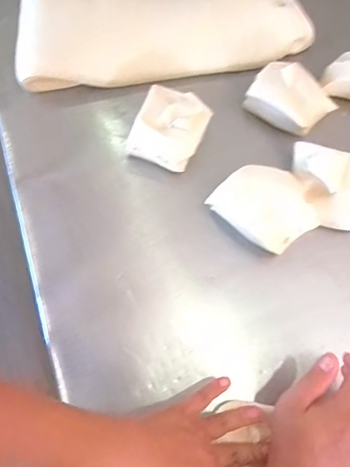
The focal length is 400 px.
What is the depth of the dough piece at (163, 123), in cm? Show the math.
Opposite edges: (190, 92), (158, 165)
True span ≈ 10.4 cm
Apparent span = √((190 − 158)² + (165 − 92)²) = 80 px
Distance = focal length × true span ÷ apparent span = 400 × 10.4 ÷ 80 = 52.0 cm
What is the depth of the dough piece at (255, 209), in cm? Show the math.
Opposite edges: (233, 172), (298, 238)
True span ≈ 11.2 cm
Apparent span = √((298 − 233)² + (238 − 172)²) = 93 px
Distance = focal length × true span ÷ apparent span = 400 × 11.2 ÷ 93 = 48.2 cm
